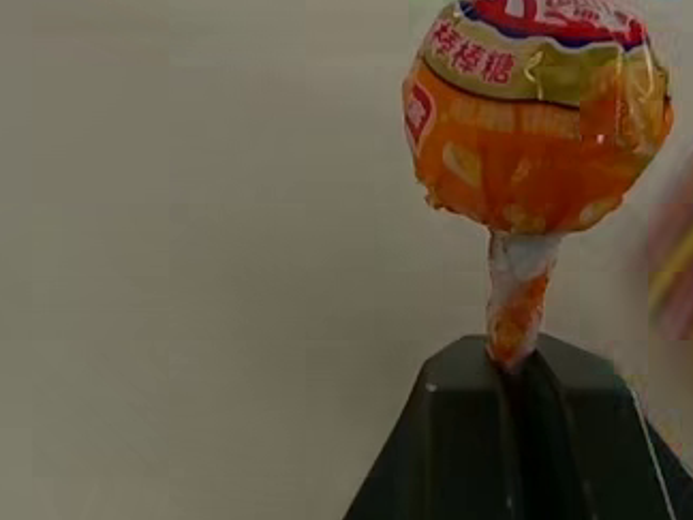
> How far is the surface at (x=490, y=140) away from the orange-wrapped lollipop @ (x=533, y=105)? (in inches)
0.2 in.
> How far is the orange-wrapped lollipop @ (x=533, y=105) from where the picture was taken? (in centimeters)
8.2 cm.
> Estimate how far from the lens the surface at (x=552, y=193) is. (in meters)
0.083 m.
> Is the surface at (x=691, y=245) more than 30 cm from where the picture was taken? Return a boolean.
False
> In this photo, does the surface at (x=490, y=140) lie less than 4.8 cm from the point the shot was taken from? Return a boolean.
False
